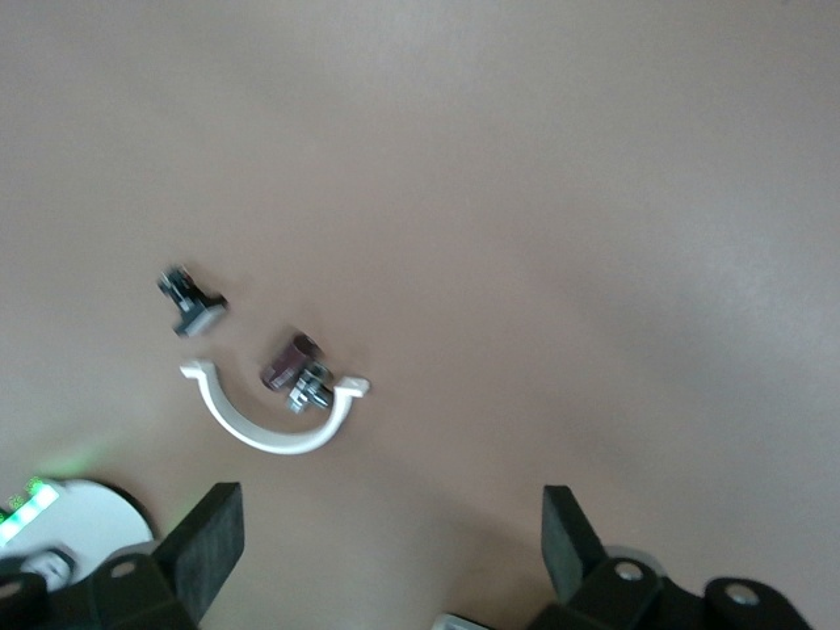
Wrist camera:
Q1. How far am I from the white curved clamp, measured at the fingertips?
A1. 0.427 m

